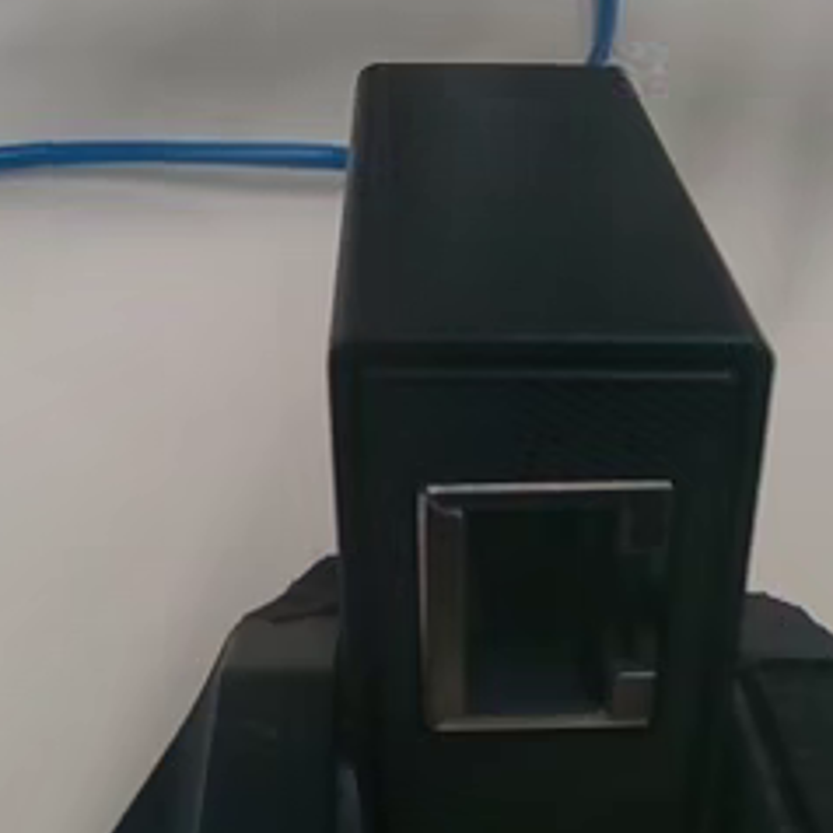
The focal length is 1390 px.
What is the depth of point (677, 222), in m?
0.078
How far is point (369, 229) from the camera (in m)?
0.077
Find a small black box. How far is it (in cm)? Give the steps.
Position in the image: (547, 348)
Endpoints: (348, 607), (736, 607)
Size in pixels = 736 - 348 = 388 px
Real size ≈ 1.9 cm
Distance = focal length * real size / size in pixels = 1390 * 1.9 / 388 = 6.8 cm
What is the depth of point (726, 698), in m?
0.070
